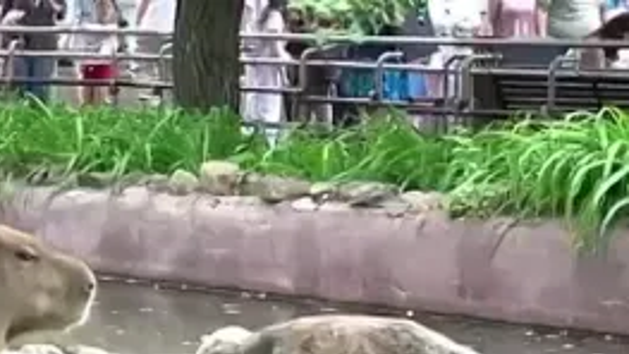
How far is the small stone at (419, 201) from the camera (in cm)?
1557.0
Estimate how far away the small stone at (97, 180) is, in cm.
1762.5
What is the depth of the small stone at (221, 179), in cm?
1685.9
